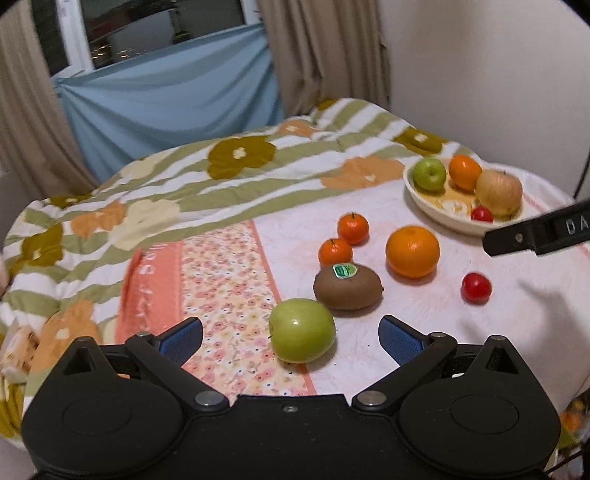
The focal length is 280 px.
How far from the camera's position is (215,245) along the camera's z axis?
1.188ft

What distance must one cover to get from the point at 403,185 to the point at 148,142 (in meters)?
1.388

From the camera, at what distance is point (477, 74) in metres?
0.738

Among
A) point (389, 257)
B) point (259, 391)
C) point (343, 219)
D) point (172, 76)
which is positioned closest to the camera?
point (259, 391)

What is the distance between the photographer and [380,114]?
3.436 ft

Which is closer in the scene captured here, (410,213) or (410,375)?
(410,375)

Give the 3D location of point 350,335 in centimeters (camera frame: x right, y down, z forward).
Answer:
(5.5, 7.1, 24.1)

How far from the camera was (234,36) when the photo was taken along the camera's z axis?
1.073 meters

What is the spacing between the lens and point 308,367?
0.735 feet

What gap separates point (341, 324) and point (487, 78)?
115.4cm

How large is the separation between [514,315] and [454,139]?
46.43 inches

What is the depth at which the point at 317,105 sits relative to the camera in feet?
3.989

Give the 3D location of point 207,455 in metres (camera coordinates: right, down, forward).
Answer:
(-0.016, 0.039, 0.042)

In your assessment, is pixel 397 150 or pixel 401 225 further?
pixel 397 150

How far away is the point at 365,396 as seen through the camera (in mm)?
62

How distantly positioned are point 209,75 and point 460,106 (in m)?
1.243

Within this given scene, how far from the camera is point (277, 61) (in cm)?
110.3
